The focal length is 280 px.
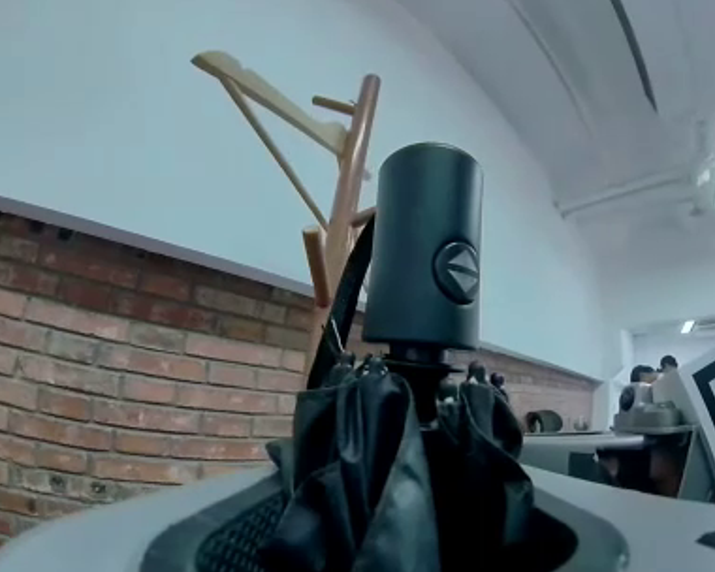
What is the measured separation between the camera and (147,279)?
575 mm

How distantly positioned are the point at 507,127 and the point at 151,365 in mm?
2239

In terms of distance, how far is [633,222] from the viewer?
219.9 cm

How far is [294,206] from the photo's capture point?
677 mm

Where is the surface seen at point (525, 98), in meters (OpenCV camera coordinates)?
(1.103, -1.326, 1.607)

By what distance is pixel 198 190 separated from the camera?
0.554 meters

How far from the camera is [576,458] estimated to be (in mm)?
111

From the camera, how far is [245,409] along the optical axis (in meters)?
0.630

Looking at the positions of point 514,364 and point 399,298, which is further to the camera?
point 514,364

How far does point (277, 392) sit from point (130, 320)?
0.381m

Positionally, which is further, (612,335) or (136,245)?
(612,335)

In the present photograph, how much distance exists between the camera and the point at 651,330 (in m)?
2.642

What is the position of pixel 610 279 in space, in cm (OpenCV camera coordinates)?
(308.2, -18.0, 273.8)

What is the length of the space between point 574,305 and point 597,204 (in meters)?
0.927

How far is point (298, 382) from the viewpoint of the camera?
721 millimetres

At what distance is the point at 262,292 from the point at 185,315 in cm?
19.5

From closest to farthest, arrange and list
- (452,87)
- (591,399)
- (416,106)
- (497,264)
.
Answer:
(416,106) → (497,264) → (452,87) → (591,399)

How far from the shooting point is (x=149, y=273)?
580mm

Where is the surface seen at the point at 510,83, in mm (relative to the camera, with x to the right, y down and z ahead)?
(959, -1371, 1546)

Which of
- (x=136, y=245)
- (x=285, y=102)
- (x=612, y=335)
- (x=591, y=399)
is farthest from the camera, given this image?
(x=612, y=335)

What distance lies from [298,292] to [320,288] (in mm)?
435

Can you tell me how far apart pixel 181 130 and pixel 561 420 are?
7.143 feet
